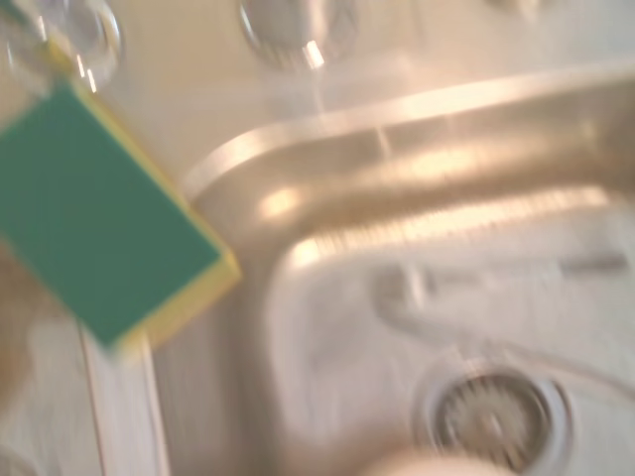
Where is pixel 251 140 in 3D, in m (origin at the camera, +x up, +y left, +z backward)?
(0.077, 0.056, -0.450)

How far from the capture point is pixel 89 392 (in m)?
0.437

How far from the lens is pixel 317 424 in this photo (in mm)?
438

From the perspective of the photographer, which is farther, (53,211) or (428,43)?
(428,43)

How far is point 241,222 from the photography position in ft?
1.464

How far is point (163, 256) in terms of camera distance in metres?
0.246

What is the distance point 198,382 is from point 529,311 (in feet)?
0.818

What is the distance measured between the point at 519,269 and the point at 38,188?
0.334 meters

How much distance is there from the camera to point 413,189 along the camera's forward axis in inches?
17.63

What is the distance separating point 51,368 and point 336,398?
0.688ft

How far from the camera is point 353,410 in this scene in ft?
1.440

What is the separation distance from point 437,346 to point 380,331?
43 mm

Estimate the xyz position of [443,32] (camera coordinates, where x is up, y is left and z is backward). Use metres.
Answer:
(0.160, -0.089, -0.457)

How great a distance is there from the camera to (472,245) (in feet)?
1.463

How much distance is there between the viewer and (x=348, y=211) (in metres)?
0.446

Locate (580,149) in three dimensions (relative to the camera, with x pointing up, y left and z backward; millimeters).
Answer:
(69, -192, -451)

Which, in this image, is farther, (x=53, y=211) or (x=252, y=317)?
(x=252, y=317)

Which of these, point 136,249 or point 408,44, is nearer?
point 136,249

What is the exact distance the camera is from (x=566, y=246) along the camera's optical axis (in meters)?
0.447

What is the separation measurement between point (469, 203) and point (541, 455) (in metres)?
0.192

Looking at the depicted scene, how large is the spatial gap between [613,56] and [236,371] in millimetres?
371
